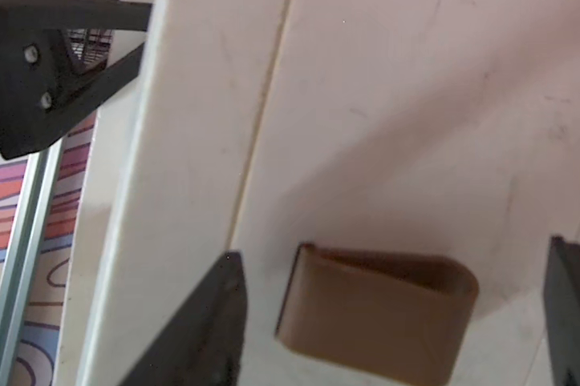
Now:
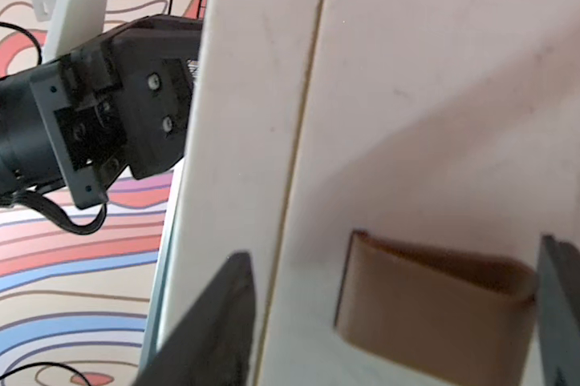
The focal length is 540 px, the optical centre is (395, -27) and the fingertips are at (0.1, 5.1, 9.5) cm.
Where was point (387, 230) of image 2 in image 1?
[334, 240]
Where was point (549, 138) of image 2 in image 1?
[489, 148]
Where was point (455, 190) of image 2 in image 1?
[399, 200]
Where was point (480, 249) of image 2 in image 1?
[419, 251]
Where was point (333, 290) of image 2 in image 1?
[277, 301]
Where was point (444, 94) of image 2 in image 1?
[398, 111]
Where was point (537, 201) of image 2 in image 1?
[473, 205]
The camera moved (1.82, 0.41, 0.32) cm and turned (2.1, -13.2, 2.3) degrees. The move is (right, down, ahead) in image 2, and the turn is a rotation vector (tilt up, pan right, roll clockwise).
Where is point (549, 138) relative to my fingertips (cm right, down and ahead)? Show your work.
Match in image 1: (489, 148)
Lens distortion: small
With the camera's turn undone = (489, 148) rotated by (-2.1, 13.2, -2.3) degrees = (636, 177)
Parallax in x = 636 - 549 = 87 px
Pixels from centre = 636 - 395 = 241 px
Depth = (focal length * move right - pixels from centre * move ahead) / parallax = (540 * 1.82 - 241 * 0.32) / 87 = (982.8 - 77.12) / 87 = 905.68 / 87 = 10.4 cm
Right of the camera ~ 3.0 cm
Down from the camera ~ 3.0 cm
Offset = (right, down, depth) - fingertips = (3.0, 3.0, 10.4) - (0.1, 5.1, 9.5) = (2.9, -2.1, 0.9) cm
If I closed now, would that point be between the fingertips? no
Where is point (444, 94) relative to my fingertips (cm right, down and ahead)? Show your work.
Match in image 1: (398, 111)
Lens distortion: small
With the camera's turn undone = (398, 111) rotated by (-2.1, 13.2, -2.3) degrees = (532, 134)
Parallax in x = 532 - 444 = 88 px
Pixels from centre = 532 - 395 = 137 px
Depth = (focal length * move right - pixels from centre * move ahead) / parallax = (540 * 1.82 - 137 * 0.32) / 88 = (982.8 - 43.84) / 88 = 938.96 / 88 = 10.7 cm
Right of the camera ~ 1.0 cm
Down from the camera ~ 2.2 cm
Offset = (right, down, depth) - fingertips = (1.0, 2.2, 10.7) - (0.1, 5.1, 9.5) = (0.9, -2.9, 1.2) cm
If I closed now, would that point be between the fingertips? no
